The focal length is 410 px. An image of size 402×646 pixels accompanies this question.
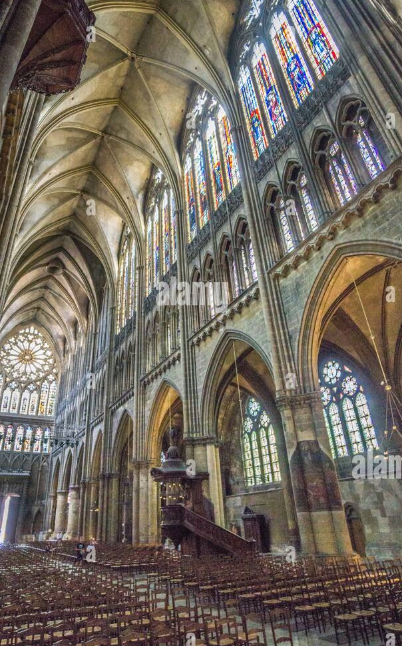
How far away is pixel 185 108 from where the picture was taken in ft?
74.8

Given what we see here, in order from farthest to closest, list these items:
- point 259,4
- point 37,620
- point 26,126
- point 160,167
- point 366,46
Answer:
1. point 160,167
2. point 259,4
3. point 26,126
4. point 366,46
5. point 37,620

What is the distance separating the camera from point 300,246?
12188mm

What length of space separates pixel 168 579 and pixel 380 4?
1661 cm

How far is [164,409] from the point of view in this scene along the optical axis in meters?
21.4

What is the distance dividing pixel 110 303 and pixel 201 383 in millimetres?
15560

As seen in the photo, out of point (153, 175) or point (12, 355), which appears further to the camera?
point (12, 355)

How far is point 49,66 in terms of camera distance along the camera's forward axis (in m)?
7.07

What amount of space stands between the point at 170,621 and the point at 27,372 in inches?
1670

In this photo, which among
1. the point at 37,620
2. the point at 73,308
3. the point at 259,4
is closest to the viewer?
the point at 37,620

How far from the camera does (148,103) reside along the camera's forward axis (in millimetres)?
22897

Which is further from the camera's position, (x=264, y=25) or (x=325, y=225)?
(x=264, y=25)

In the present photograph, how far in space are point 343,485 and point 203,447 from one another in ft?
19.4

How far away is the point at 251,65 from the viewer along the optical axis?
1727 centimetres

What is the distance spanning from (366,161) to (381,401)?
29.5ft

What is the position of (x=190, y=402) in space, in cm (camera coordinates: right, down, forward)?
(-46, 323, 1689)

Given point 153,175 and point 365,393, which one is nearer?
point 365,393

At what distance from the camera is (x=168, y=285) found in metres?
21.3

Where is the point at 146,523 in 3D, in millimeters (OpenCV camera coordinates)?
(-2608, 9423, 19458)

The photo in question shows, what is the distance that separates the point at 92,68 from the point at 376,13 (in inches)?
570

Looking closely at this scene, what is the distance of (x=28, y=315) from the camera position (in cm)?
4449

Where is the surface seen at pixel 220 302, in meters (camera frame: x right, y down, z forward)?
(0.76, -0.81, 16.26)

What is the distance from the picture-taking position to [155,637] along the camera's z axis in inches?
153
